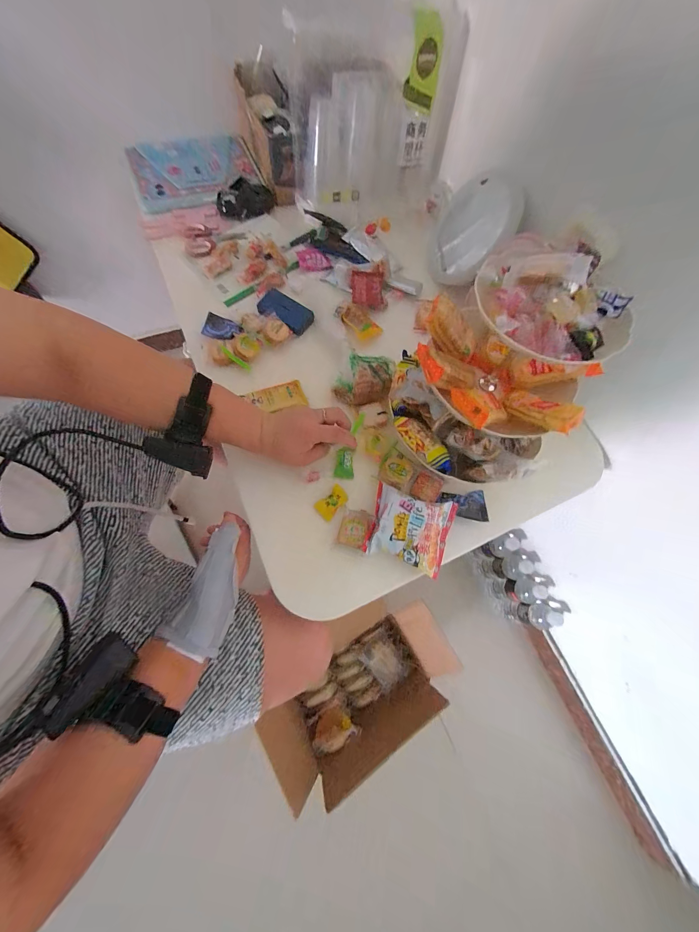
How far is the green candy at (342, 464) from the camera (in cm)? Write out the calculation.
Edges: (346, 448), (343, 479)
Physical size ~ 4.8 cm
Size in the image = sqrt((346 - 343)**2 + (479 - 448)**2) = 31 px
Focal length ~ 300 px
Depth = focal length * physical size / size in the image = 300 * 4.8 / 31 = 46.5 cm
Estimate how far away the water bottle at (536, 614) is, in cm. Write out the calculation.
Edges: (503, 613), (569, 613)
Physical size ~ 17.5 cm
Size in the image = 569 - 503 = 66 px
Depth = focal length * physical size / size in the image = 300 * 17.5 / 66 = 79.5 cm
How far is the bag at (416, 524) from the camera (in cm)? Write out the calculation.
Edges: (373, 520), (447, 541)
Physical size ~ 10.5 cm
Size in the image = sqrt((447 - 373)**2 + (541 - 520)**2) = 77 px
Depth = focal length * physical size / size in the image = 300 * 10.5 / 77 = 40.9 cm
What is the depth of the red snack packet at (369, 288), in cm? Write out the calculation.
Edges: (369, 270), (369, 309)
Physical size ~ 7.2 cm
Size in the image = 309 - 270 = 39 px
Depth = focal length * physical size / size in the image = 300 * 7.2 / 39 = 55.4 cm
